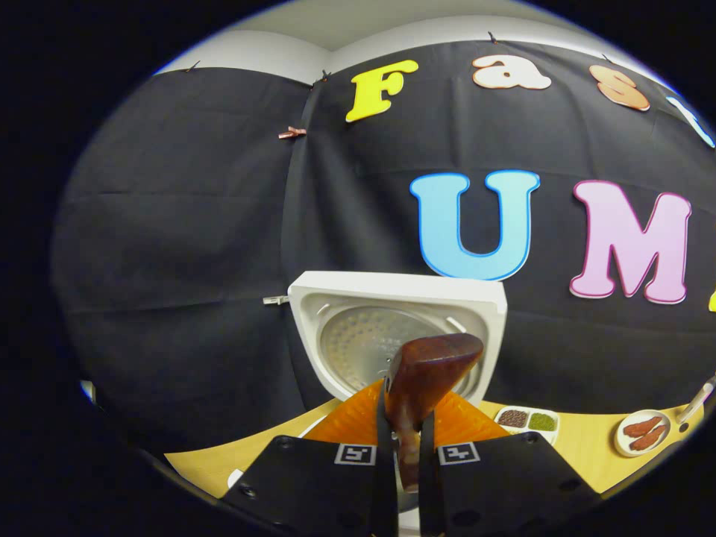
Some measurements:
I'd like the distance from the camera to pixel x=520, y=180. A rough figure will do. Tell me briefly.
Pixel x=520, y=180 sits about 433 mm away.

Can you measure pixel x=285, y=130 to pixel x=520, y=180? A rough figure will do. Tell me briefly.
Somewhere around 958 mm.

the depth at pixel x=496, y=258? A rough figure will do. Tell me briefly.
Depth: 512 mm.

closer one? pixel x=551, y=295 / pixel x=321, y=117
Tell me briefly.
Pixel x=551, y=295, by the look of it.

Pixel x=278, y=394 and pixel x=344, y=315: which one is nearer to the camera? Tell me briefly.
Closer: pixel x=344, y=315

